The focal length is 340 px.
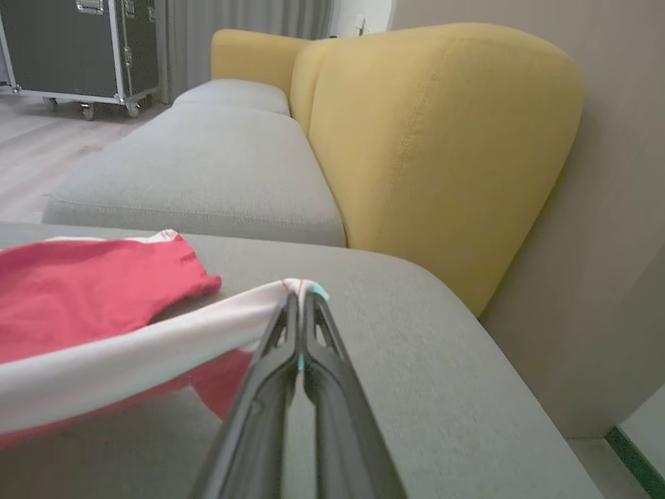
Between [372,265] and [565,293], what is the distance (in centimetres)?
37.5

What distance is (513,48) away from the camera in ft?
1.772

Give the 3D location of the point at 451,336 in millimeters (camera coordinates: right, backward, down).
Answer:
(125, -371, 93)

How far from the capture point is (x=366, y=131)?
710 mm

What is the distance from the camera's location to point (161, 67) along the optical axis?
3.074m

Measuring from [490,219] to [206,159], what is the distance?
0.589 metres

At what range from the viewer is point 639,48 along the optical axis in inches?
21.42

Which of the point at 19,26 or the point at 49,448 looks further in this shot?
the point at 19,26

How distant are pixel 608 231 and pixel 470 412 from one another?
44.3 cm

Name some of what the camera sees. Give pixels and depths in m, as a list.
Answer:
- yellow backrest [429, 146]: 0.571 m

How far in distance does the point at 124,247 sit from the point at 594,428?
0.910 metres

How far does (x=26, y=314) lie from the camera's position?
0.766 feet

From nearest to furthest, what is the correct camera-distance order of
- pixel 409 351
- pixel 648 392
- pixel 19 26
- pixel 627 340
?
1. pixel 409 351
2. pixel 627 340
3. pixel 648 392
4. pixel 19 26

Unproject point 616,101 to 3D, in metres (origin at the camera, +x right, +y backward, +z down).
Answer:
(0.438, -0.572, -0.228)

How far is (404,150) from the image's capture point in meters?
0.585

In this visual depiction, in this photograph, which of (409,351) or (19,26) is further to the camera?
(19,26)

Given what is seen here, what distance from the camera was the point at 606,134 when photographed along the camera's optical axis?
582 mm

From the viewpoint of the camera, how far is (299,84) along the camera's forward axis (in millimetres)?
1962
